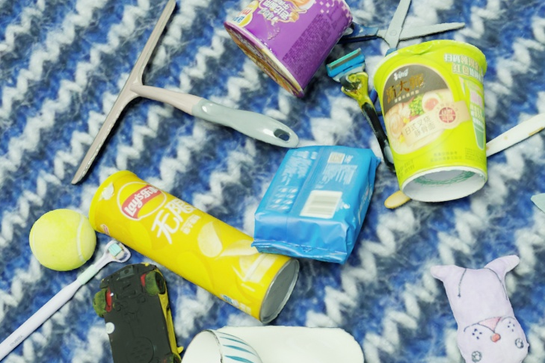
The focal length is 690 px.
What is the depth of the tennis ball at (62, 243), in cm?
72.1
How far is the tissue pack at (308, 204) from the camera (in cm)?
66.3
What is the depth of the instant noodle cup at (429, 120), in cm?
64.3
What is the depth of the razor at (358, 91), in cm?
70.2
